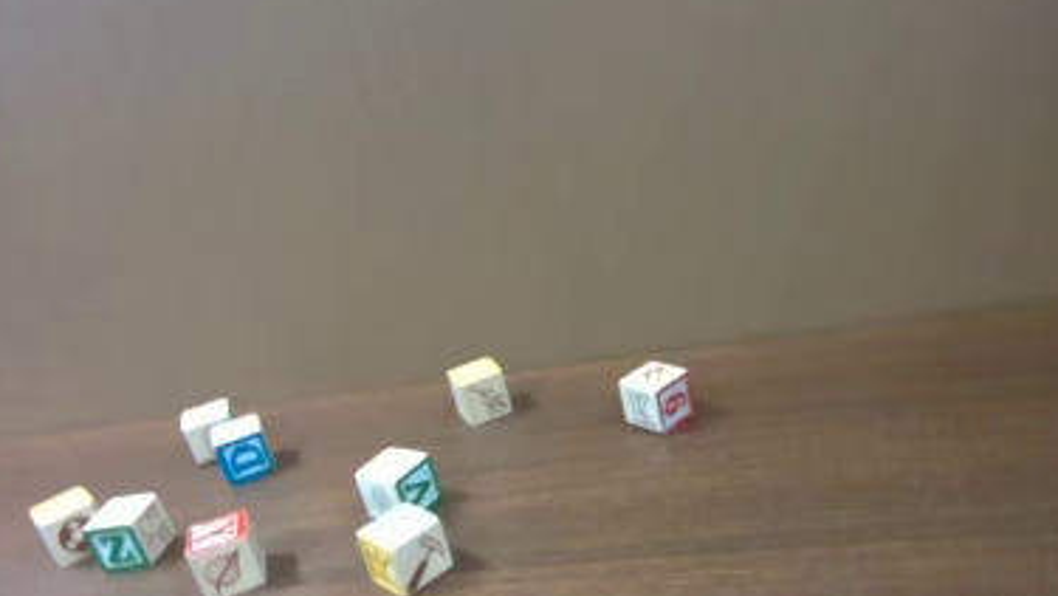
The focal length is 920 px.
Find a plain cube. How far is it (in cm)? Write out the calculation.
Position in the image: (57, 515)
Edges: (55, 495), (87, 558)
Span in pixels = sqrt((87 - 55)^2 + (558 - 495)^2) = 71 px
Actual span: about 4.1 cm
Distance = focal length * actual span / span in pixels = 920 * 4.1 / 71 = 53.1 cm
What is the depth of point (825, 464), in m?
0.469
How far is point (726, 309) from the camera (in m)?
0.624
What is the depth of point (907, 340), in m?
0.579
